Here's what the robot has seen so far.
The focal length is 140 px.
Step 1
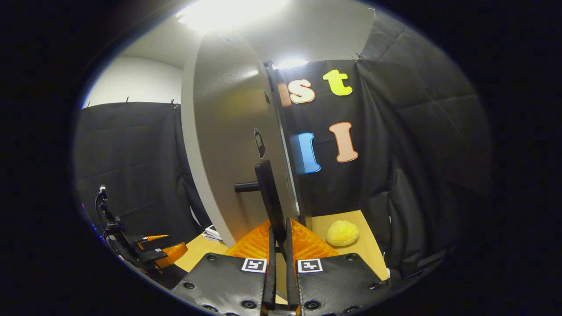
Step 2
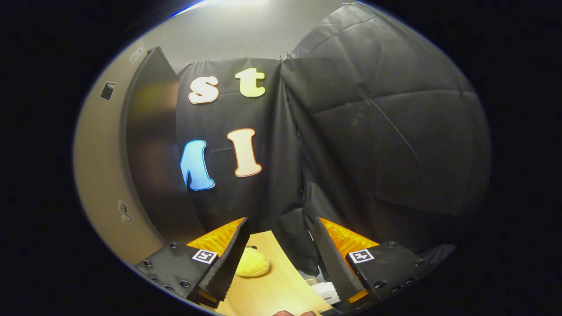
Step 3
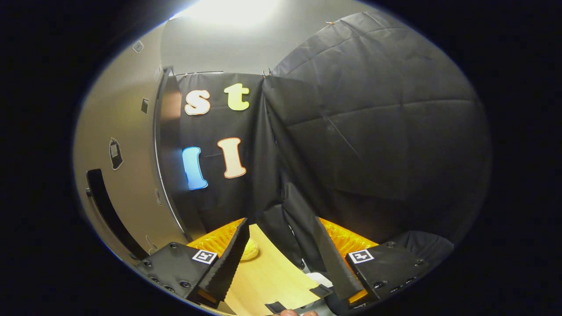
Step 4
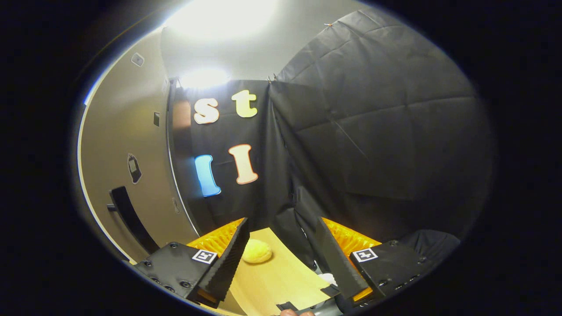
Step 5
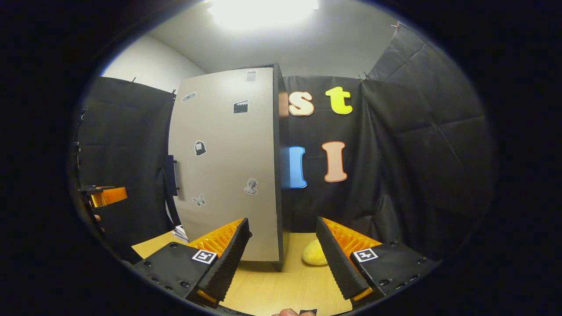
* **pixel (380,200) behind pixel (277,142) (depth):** 392 millimeters
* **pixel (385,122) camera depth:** 661 millimeters
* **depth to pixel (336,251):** 80 millimeters
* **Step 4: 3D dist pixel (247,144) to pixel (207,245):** 970 millimeters
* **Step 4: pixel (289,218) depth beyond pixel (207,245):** 957 millimeters
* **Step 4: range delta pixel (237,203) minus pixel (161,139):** 658 millimeters
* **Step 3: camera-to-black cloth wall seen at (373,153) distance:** 390 millimeters
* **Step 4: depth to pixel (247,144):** 1007 millimeters
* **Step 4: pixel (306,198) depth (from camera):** 970 millimeters
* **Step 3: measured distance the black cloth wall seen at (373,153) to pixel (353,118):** 155 millimeters
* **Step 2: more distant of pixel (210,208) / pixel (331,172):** Pixel (210,208)
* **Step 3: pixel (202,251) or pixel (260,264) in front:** Pixel (202,251)
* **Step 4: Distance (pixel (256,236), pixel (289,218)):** 326 millimeters
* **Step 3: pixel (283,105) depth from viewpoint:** 815 millimeters
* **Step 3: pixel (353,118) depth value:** 427 millimeters
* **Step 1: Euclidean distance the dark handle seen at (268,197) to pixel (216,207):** 43 millimeters
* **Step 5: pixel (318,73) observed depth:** 1106 millimeters
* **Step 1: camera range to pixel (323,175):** 966 millimeters
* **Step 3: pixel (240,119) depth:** 983 millimeters
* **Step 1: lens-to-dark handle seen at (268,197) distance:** 108 millimeters
